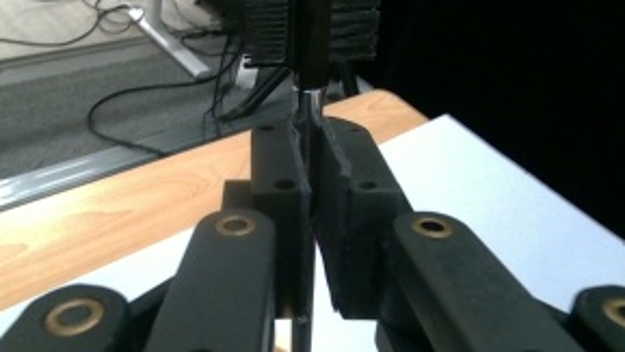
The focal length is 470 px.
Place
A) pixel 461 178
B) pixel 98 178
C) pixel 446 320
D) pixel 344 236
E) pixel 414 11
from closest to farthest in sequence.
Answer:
pixel 446 320 → pixel 344 236 → pixel 461 178 → pixel 98 178 → pixel 414 11

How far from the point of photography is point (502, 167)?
1.928 ft

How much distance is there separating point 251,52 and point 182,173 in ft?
1.154

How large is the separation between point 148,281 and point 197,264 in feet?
0.930

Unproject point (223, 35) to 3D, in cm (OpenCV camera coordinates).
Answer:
(-40.7, -63.9, 215.1)

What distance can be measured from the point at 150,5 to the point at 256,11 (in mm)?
1987

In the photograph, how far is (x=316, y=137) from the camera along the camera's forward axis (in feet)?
0.362

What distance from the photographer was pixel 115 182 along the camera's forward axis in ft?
1.361

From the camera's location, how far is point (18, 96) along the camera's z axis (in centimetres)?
142.4

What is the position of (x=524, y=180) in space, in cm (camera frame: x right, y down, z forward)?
(25.2, 0.6, 57.9)

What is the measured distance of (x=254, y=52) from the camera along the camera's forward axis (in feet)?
0.376

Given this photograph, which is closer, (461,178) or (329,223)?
(329,223)

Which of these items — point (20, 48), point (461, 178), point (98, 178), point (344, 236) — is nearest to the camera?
point (344, 236)

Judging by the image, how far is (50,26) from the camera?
5.808 feet

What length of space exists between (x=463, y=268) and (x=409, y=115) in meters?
0.614

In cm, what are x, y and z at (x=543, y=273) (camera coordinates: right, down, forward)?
(22.2, 9.4, 46.3)

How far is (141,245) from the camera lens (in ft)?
1.213

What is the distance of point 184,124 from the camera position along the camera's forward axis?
1.565 metres

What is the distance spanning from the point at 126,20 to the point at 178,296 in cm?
218.0

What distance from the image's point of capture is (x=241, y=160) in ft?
1.599

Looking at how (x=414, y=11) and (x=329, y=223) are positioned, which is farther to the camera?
(x=414, y=11)

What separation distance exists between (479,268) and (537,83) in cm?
125.7
